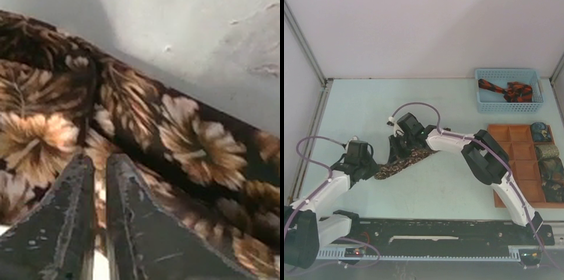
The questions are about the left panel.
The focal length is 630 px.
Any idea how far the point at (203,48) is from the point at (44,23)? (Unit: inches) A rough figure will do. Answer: 2 inches
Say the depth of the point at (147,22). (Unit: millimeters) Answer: 155 millimeters
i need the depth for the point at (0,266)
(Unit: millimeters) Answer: 82 millimeters
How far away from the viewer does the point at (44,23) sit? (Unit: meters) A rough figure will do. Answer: 0.17 meters
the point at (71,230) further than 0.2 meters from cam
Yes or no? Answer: no
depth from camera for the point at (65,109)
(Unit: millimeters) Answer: 160 millimeters
